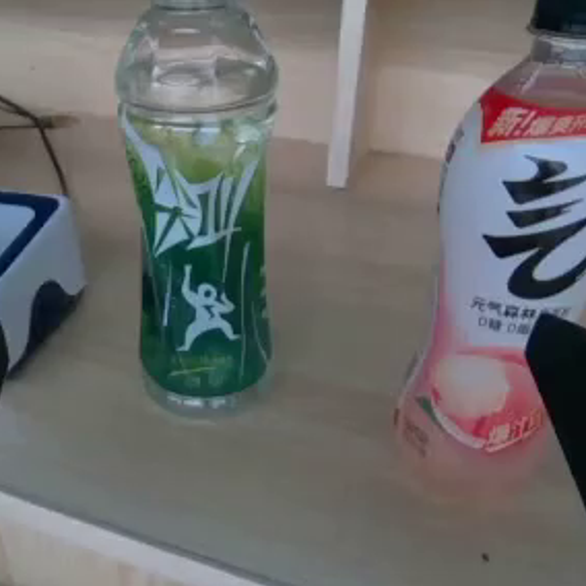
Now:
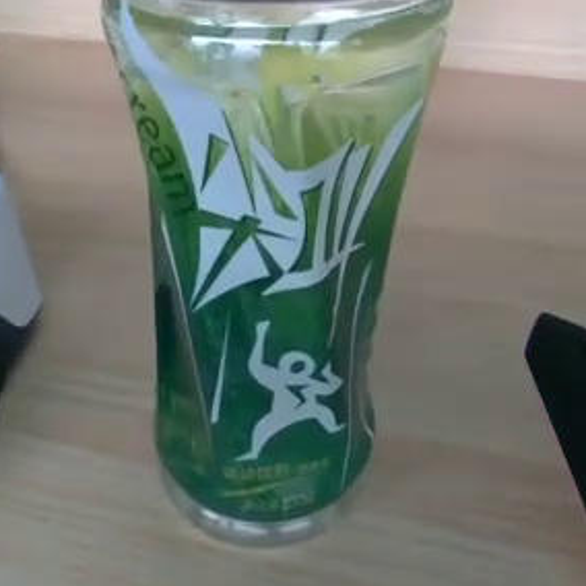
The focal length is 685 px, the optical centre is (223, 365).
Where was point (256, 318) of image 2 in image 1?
[184, 263]
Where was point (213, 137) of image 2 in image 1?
[159, 168]
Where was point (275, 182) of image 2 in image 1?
[186, 189]
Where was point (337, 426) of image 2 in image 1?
[234, 335]
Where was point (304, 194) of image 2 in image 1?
[200, 196]
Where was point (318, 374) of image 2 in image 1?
[219, 299]
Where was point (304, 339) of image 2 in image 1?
[209, 276]
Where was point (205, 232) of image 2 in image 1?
[158, 214]
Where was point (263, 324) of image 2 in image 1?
[188, 266]
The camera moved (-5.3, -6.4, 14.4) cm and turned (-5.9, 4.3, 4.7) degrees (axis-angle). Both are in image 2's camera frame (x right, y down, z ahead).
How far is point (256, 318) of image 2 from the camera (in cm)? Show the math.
Match in image 1: (184, 263)
Lens distortion: small
Corrected for the turn = (184, 263) rotated by (5.9, -4.3, -4.7) degrees = (119, 194)
Shift in x = 119 - 256 = -137 px
Pixels from centre = 119 - 223 = -104 px
Depth = (focal length * move right - pixels from centre * move ahead) / shift = (685 * (-5.3) - (-104) * 14.4) / (-137) = (-3630.5 - (-1497.6)) / (-137) = -2132.9 / (-137) = 15.6 cm
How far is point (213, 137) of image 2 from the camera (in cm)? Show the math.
Match in image 1: (159, 168)
Lens distortion: small
Corrected for the turn = (159, 168) rotated by (5.9, -4.3, -4.7) degrees = (84, 95)
Shift in x = 84 - 213 = -129 px
Pixels from centre = 84 - 223 = -139 px
Depth = (focal length * move right - pixels from centre * move ahead) / shift = (685 * (-5.3) - (-139) * 14.4) / (-129) = (-3630.5 - (-2001.6)) / (-129) = -1628.9 / (-129) = 12.6 cm
